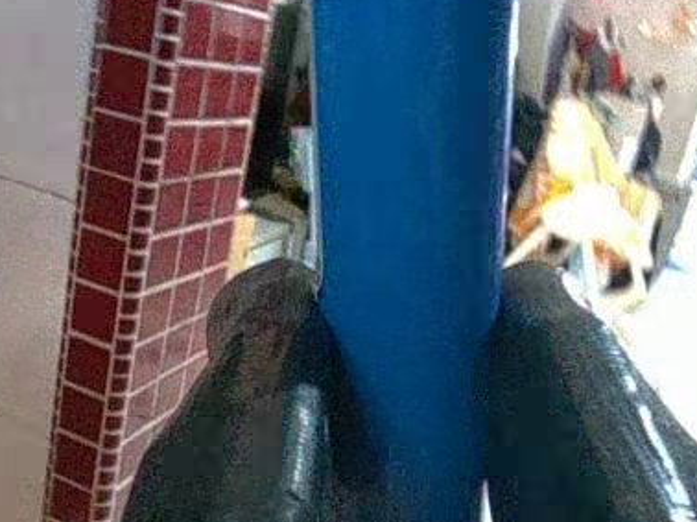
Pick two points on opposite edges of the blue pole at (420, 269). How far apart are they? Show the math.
Actual size ~ 1.8 cm
Edge pixels: (325, 269), (500, 269)
Size in the image = 500 - 325 = 175 px
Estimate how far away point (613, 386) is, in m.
0.07
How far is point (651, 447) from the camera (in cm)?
6.1
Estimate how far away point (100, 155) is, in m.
0.63
